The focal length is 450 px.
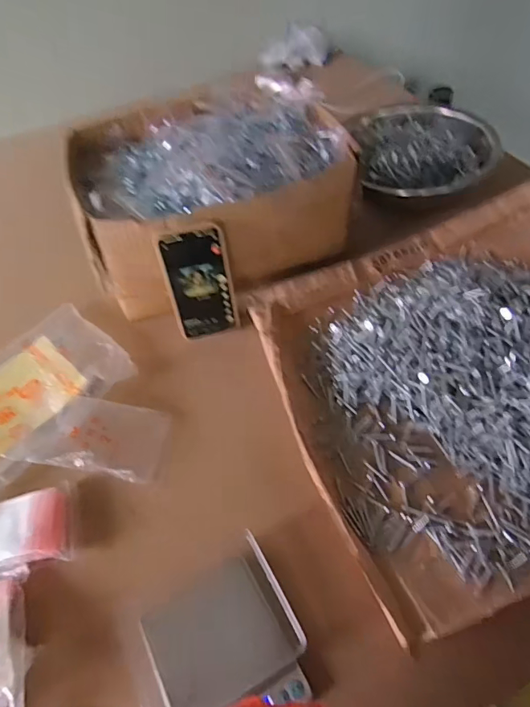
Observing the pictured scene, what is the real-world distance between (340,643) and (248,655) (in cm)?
10.4

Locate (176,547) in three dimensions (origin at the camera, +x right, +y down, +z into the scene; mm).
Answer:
(-93, 204, 476)

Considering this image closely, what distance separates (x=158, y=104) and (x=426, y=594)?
717 millimetres

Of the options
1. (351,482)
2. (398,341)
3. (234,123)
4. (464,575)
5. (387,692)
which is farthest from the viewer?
(234,123)

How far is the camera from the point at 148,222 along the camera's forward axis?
1.665 ft

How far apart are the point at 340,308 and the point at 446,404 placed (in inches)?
7.94

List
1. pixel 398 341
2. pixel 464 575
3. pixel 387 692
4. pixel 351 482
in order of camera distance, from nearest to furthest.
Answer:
pixel 387 692 < pixel 464 575 < pixel 351 482 < pixel 398 341

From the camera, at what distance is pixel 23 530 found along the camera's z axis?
442 millimetres

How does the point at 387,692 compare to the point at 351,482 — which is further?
the point at 351,482

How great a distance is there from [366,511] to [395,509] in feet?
0.09

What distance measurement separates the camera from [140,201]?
540 millimetres

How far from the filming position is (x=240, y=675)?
0.43 metres

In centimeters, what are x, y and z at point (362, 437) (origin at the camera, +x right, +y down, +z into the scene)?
(10.8, 9.3, 50.1)

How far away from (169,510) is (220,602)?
0.11 metres

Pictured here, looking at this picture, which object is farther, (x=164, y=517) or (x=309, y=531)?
(x=164, y=517)

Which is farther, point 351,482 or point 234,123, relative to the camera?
point 234,123

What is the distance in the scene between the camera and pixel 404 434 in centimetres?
49.7

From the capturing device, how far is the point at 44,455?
49.4 centimetres

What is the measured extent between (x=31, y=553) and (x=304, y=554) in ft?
0.86

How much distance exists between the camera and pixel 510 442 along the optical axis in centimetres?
45.0

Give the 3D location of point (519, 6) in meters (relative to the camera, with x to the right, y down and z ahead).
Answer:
(0.830, -1.128, 1.475)

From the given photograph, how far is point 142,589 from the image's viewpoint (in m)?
0.45

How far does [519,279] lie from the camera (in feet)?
1.75
